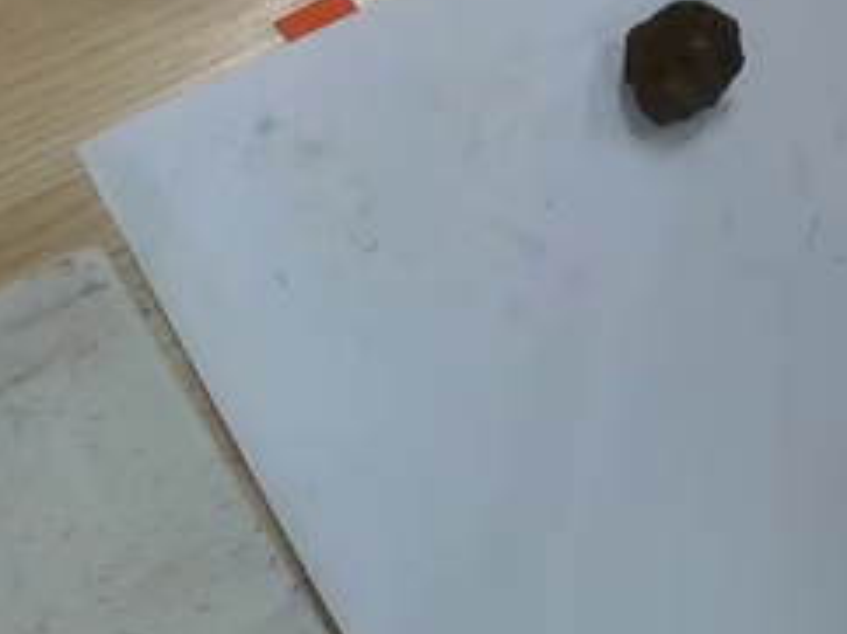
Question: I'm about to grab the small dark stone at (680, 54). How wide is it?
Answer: The width across the small dark stone at (680, 54) works out to 0.027m.

